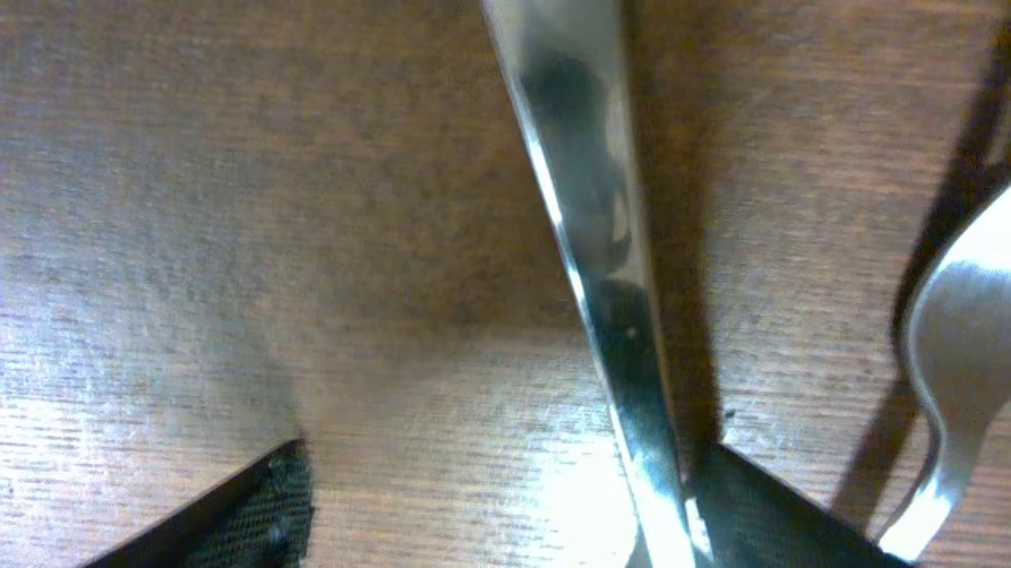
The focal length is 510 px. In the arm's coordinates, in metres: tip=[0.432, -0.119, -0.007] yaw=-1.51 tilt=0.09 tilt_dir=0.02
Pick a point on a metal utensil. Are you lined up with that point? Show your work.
Metal utensil: at (956, 328)
Spot straight below the gripper: (499, 462)
Offset right in the image ≈ 0.075 m
Offset up in the image ≈ 0.030 m
Image right, in the arm's axes = (cos(yaw), sin(yaw)) = (cos(-1.51), sin(-1.51)) = (0.061, -0.998)
Image up, in the arm's axes = (-sin(yaw), cos(yaw)) = (0.998, 0.061)
Move = offset right × image right + offset up × image up = 0.075 × (0.061, -0.998) + 0.030 × (0.998, 0.061) = (0.035, -0.073) m
New position = tip + move = (0.432, -0.119) + (0.035, -0.073) = (0.467, -0.192) m
Length of the move = √(0.035² + (-0.073)²) = 0.081 m
Lined up (within 0.02 m)? 0.081 ≥ 0.02, so no
